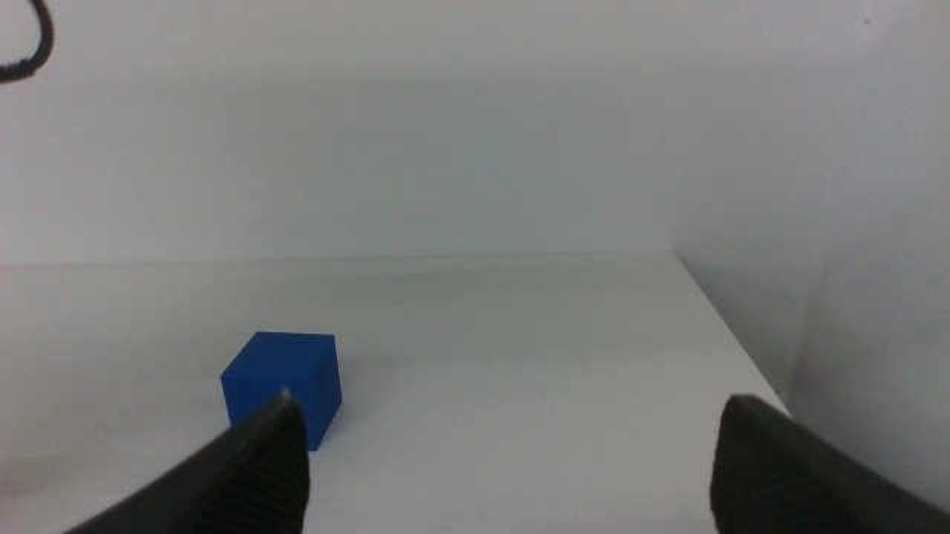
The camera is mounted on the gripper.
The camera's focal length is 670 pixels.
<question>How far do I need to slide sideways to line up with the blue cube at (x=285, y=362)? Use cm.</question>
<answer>left: 11.9 cm</answer>
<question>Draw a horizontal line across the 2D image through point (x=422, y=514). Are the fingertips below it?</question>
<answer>no</answer>
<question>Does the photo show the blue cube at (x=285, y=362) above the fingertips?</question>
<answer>yes</answer>
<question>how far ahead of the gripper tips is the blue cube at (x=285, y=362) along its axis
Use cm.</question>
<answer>24.9 cm</answer>
